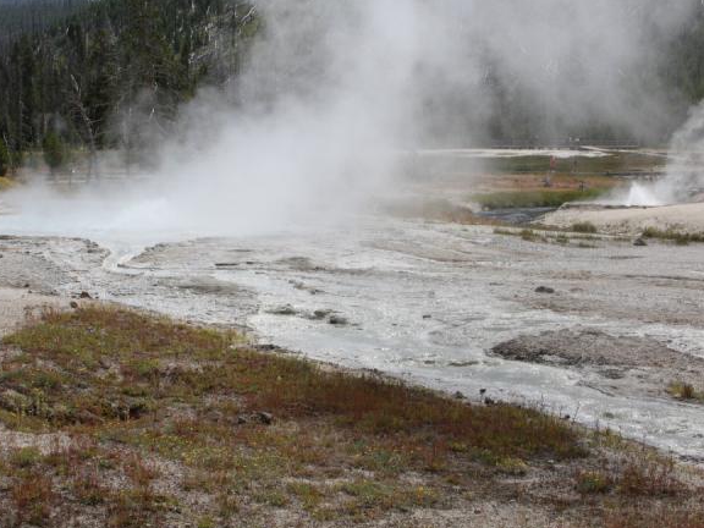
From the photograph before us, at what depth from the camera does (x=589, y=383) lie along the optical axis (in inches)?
608

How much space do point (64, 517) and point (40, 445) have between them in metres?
2.08

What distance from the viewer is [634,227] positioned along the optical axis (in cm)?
3951

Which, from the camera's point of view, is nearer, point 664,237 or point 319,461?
point 319,461

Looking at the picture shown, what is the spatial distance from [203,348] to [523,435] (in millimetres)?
7079

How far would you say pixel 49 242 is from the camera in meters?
32.9

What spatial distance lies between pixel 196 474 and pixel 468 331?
10464 mm

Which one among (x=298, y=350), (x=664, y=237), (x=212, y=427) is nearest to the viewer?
(x=212, y=427)

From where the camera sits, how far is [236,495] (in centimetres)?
950

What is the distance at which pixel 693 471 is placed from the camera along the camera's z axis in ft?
36.0

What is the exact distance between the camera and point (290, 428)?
1232cm

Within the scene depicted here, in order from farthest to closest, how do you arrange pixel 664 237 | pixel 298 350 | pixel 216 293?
pixel 664 237 > pixel 216 293 > pixel 298 350

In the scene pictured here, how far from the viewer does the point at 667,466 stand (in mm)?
11036

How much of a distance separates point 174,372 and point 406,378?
14.3ft

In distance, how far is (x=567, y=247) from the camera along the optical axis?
33.7 metres

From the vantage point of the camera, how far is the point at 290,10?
2933 inches

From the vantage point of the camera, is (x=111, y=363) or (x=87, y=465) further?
(x=111, y=363)

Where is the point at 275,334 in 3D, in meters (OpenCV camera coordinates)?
(-1.78, 1.64, 18.99)

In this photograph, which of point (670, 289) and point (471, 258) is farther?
point (471, 258)

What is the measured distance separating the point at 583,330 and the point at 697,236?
67.0ft

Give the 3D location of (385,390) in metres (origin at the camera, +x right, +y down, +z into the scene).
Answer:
(0.58, 2.18, 14.02)

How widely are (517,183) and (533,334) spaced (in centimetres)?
4864

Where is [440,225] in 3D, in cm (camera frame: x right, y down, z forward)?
(445, -193, 4042)
